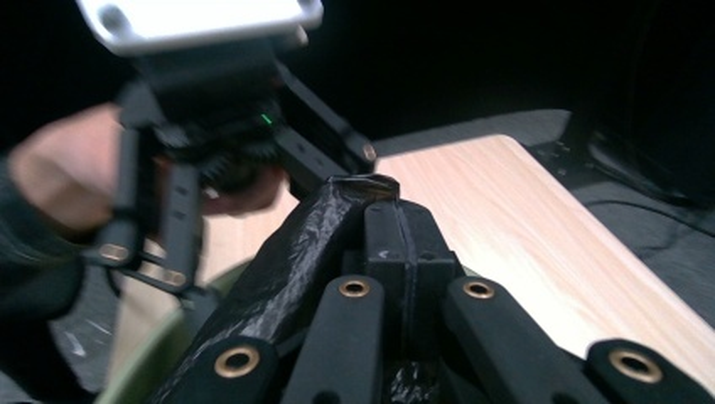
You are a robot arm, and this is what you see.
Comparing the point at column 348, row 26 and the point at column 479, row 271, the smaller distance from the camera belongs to the point at column 479, row 271.
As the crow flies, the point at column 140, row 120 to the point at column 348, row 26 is 103.5 cm.
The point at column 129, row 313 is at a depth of 41.0 cm.
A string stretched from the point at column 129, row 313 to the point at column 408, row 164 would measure 42.1 cm.
